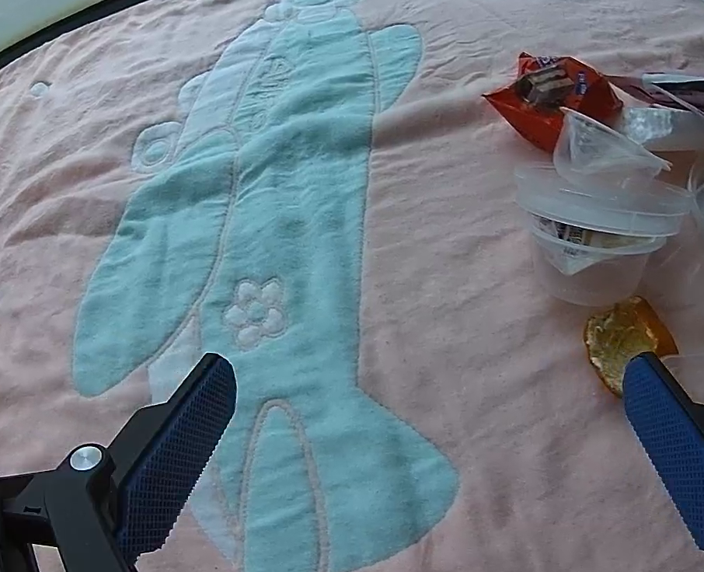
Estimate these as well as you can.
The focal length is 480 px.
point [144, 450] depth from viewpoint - 3.2 inches
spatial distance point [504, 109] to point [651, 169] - 4.0 inches
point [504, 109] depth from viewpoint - 10.6 inches
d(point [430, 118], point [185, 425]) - 10.4 inches
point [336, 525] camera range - 7.4 inches
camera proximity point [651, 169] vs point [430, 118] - point [651, 169]
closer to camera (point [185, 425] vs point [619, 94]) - point [185, 425]
